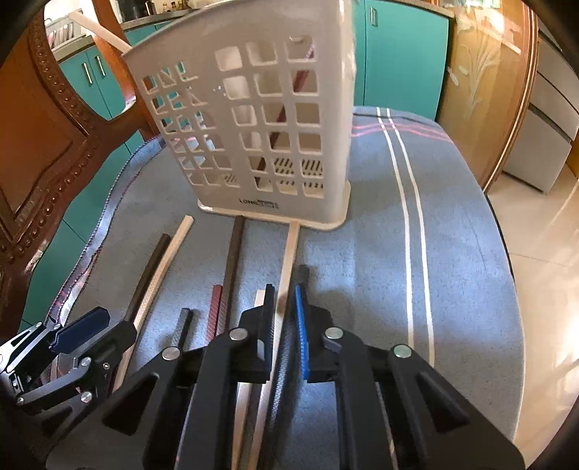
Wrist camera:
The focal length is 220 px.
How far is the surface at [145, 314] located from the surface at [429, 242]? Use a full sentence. The 3D distance between the surface at [145, 314] and the surface at [429, 242] comes to 21.5cm.
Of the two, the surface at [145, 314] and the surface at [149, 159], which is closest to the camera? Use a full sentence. In this photo, of the surface at [145, 314] and the surface at [149, 159], the one closer to the camera is the surface at [145, 314].
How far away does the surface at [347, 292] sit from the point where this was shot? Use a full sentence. From the viewpoint of this photo, the surface at [347, 292] is 13.1cm away.
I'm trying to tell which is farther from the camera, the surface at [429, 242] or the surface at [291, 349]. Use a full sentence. When the surface at [429, 242] and the surface at [291, 349] are compared by camera distance, the farther is the surface at [429, 242].
